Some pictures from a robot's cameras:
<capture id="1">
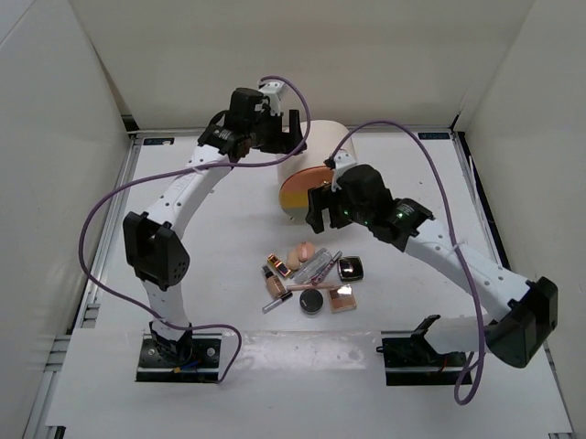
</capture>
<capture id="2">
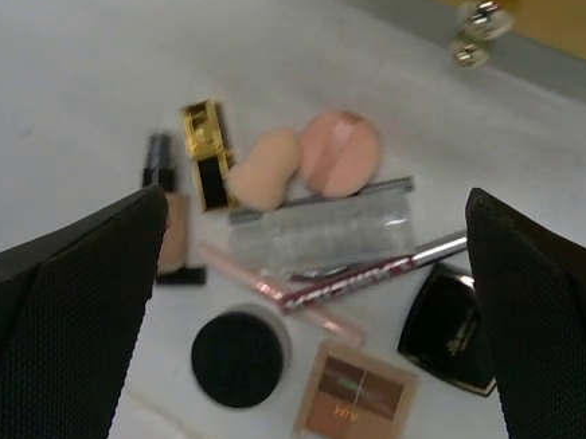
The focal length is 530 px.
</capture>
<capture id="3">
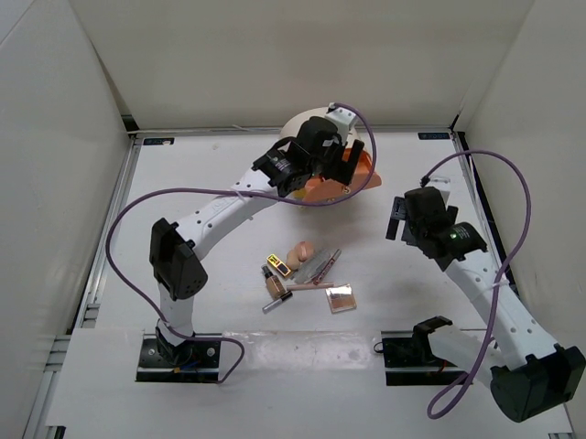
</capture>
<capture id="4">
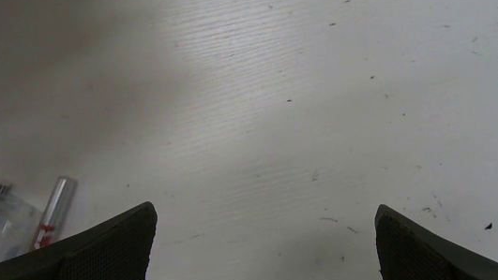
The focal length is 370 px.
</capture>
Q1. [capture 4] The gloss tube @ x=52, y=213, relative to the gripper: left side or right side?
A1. Left

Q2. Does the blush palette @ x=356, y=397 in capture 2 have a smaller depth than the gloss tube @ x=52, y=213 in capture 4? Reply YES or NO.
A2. NO

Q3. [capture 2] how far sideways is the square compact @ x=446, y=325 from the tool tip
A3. Right by 7.4 centimeters

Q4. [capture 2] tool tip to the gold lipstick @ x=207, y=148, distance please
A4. 22.2 centimeters

